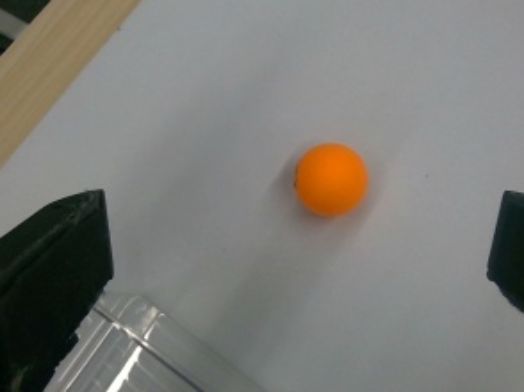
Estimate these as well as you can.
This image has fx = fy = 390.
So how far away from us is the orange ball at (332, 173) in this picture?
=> Around 201 mm
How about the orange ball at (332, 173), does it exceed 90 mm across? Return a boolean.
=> False
